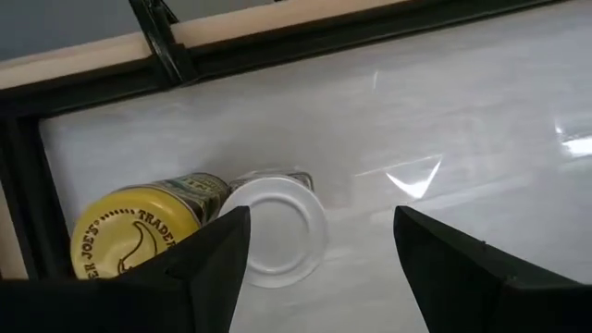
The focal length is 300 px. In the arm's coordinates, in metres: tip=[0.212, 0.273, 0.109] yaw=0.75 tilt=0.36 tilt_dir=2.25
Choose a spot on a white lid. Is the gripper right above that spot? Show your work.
White lid: pixel (289, 220)
Going straight down, the gripper lands at: (322, 216)
Offset right in the picture: about -0.013 m
Offset up in the picture: about -0.001 m
Picture right, in the arm's axes = (cos(yaw), sin(yaw)) = (cos(0.75), sin(0.75)) = (0.732, 0.682)
Picture up, in the arm's axes = (-sin(yaw), cos(yaw)) = (-0.682, 0.732)
Move = offset right * picture right + offset up * picture up = -0.013 * (0.732, 0.682) + (-0.001) * (-0.682, 0.732) = (-0.009, -0.010) m
New position = tip + move = (0.212, 0.273) + (-0.009, -0.010) = (0.203, 0.263) m
Length of the move = sqrt((-0.009)^2 + (-0.010)^2) = 0.013 m
Lined up (within 0.02 m)? 0.013 < 0.02, so yes
